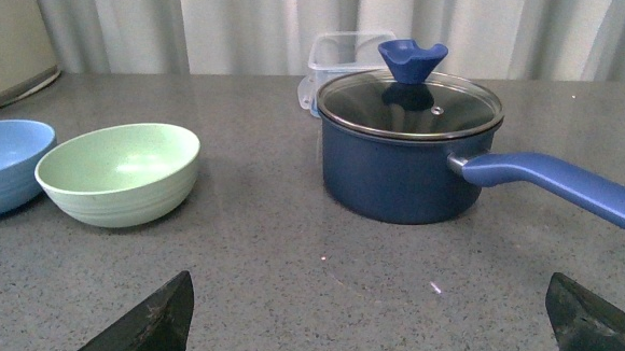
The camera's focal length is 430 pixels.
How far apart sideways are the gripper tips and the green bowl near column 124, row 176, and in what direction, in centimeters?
21.6 centimeters left.
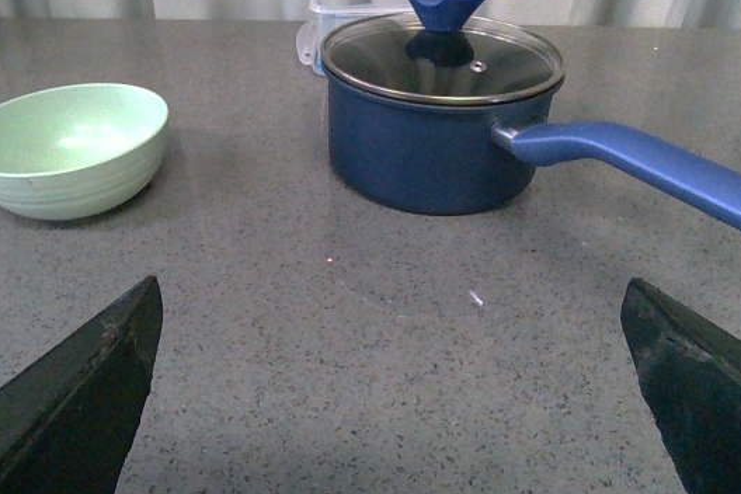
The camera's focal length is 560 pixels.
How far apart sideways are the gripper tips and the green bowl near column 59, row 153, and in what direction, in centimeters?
22.3 centimeters left.
